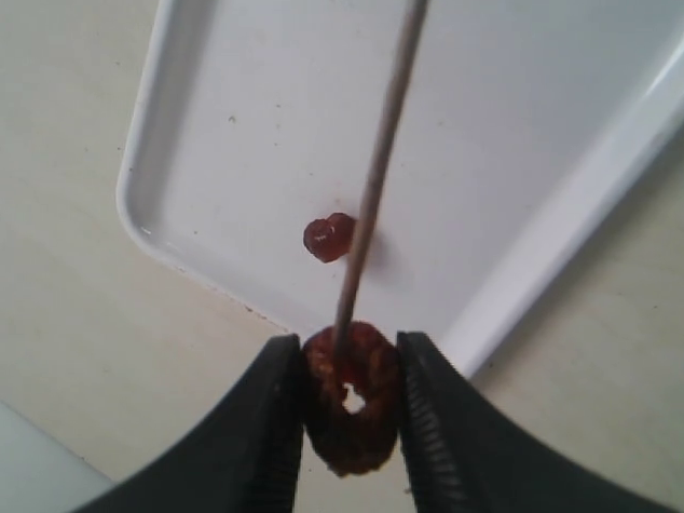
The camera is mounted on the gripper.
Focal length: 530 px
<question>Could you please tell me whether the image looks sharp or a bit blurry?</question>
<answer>A bit blurry, with soft focus.</answer>
<question>Depth check: is the skewer at pixel (382, 159) in front of point (155, 166) from the camera's point of view? (Y/N)</question>
<answer>Y.</answer>
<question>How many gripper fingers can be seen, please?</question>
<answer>There are two gripper fingers in view.</answer>
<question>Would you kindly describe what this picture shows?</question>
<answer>A black two-fingered gripper holds a reddish-brown, date-like item against the end of a thin brown stick, above a white tray with a smaller dark red item in it.</answer>
